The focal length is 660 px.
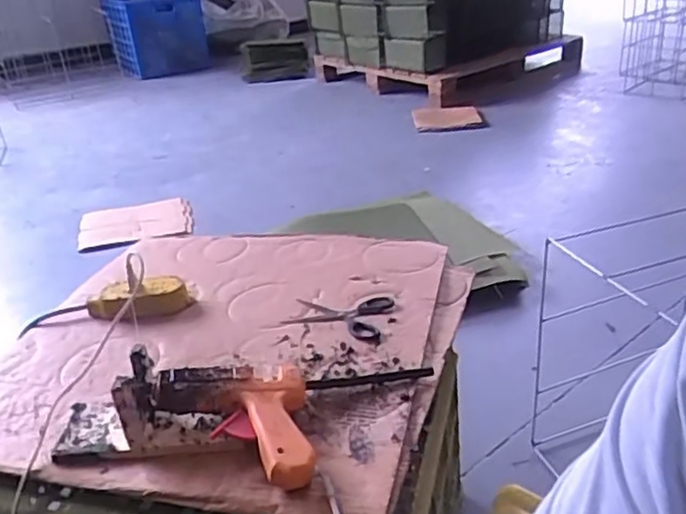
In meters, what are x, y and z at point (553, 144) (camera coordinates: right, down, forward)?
(0.767, -0.412, 2.395)

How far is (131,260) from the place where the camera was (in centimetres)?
91.4

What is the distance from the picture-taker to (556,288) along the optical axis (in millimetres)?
1293

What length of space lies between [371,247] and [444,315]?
0.747 ft

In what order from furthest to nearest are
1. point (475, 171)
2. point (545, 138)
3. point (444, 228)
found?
point (545, 138) > point (475, 171) > point (444, 228)

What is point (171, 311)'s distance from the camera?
3.071ft

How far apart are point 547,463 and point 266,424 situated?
60.0 cm

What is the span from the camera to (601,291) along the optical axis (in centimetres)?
128.8

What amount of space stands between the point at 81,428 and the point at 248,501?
222 millimetres

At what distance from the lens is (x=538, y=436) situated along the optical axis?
110.8 centimetres

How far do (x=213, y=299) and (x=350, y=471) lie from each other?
1.332 ft

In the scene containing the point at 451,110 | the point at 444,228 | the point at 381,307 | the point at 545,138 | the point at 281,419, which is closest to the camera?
the point at 281,419

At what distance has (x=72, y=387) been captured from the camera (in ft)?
2.619

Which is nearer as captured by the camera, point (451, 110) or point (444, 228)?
point (444, 228)

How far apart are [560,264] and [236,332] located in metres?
0.695

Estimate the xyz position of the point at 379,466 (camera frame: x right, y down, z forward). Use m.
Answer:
(0.036, 0.206, 0.651)

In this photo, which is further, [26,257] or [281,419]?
[26,257]

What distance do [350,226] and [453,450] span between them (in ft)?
2.977

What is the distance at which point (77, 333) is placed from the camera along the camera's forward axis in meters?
0.913

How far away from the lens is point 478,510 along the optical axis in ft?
3.266

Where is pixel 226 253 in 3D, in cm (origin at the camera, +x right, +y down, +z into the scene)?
(-19.0, -0.6, 109.4)

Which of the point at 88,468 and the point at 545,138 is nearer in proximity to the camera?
the point at 88,468

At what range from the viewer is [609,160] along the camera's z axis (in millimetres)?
2291
